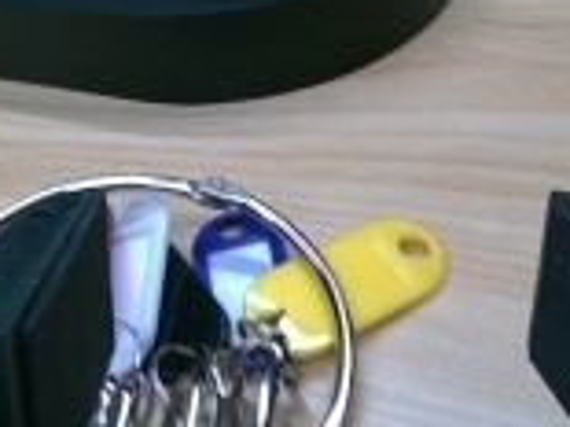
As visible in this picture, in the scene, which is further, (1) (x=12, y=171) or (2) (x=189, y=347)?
(1) (x=12, y=171)

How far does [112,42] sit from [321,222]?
0.085 m

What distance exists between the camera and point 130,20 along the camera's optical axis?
219mm

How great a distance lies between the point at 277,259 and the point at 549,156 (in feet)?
0.242

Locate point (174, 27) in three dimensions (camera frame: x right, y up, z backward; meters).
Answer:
(-0.030, 0.051, -0.217)

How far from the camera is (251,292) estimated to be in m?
0.166

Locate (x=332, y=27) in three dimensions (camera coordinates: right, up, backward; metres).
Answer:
(0.013, 0.052, -0.223)

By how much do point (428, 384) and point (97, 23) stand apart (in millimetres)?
136

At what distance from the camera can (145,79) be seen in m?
0.233

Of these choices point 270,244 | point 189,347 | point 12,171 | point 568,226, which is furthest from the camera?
point 12,171

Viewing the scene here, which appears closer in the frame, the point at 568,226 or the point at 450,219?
the point at 568,226

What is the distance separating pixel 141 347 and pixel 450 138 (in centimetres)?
9.8

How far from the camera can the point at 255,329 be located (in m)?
0.153

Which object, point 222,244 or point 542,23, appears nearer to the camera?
point 222,244

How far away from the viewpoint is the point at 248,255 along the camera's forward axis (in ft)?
0.599

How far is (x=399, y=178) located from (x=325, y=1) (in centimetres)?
5.4

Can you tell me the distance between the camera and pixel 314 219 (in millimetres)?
194

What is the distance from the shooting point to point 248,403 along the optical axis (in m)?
0.151

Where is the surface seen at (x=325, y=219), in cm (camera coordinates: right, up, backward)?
(1.0, -0.1, -19.4)

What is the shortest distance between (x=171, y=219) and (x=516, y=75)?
0.341 feet

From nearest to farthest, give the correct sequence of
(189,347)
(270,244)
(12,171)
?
1. (189,347)
2. (270,244)
3. (12,171)

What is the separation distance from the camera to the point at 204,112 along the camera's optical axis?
23.2cm

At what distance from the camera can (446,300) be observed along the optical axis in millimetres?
171
